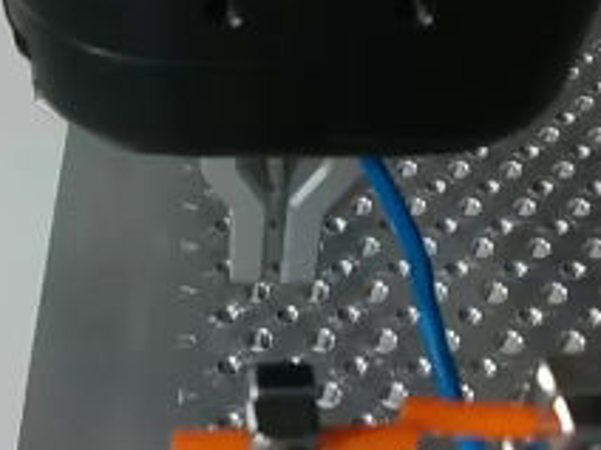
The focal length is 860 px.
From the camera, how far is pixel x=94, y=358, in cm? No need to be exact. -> 27
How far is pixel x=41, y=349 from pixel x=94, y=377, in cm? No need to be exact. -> 2
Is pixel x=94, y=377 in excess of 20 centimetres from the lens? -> yes
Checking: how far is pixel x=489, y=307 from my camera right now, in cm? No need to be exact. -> 30
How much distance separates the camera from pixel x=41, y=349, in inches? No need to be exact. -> 11
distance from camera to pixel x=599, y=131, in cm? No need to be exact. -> 36
